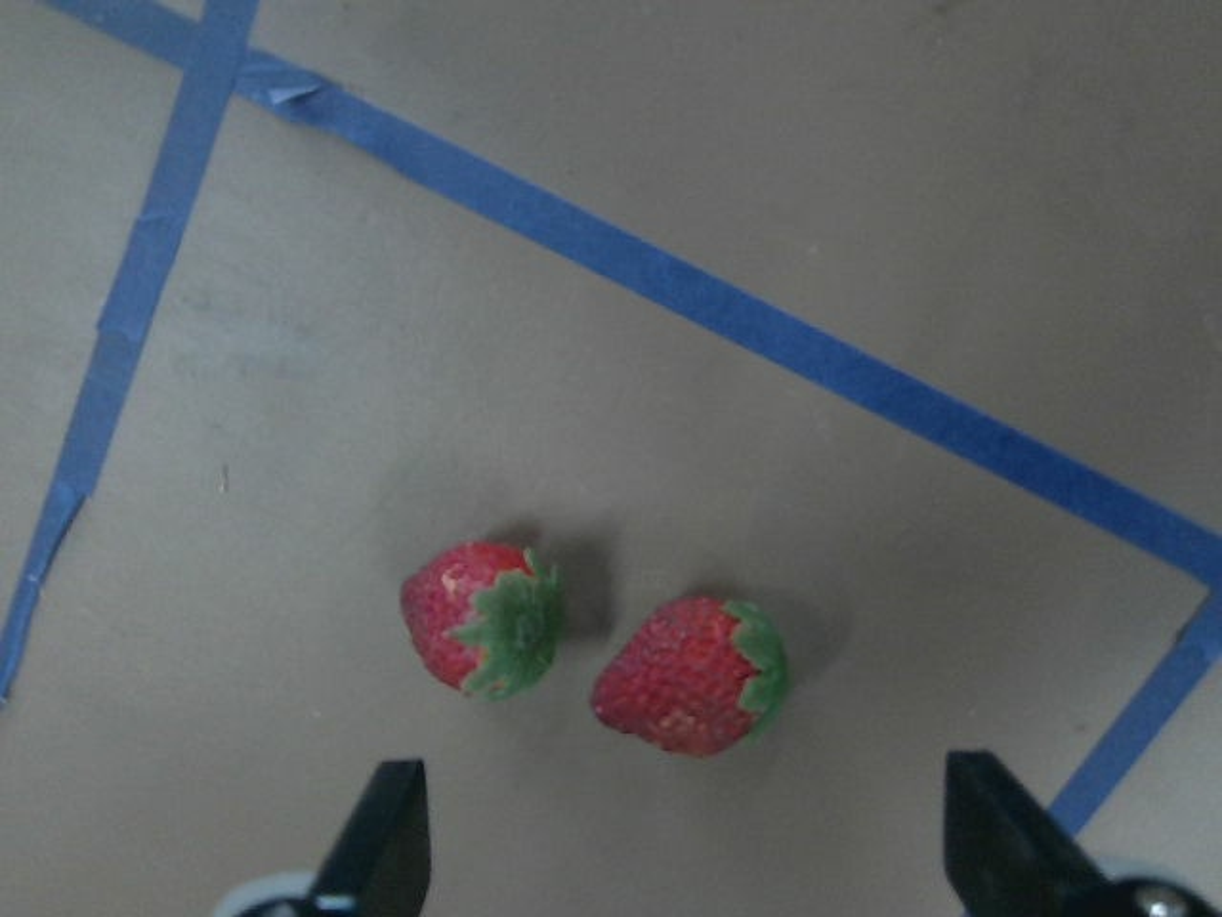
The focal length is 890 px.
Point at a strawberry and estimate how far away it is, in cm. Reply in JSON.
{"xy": [482, 610], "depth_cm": 16.9}
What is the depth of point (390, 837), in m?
0.123
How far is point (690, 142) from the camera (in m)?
0.170
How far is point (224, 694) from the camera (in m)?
0.211
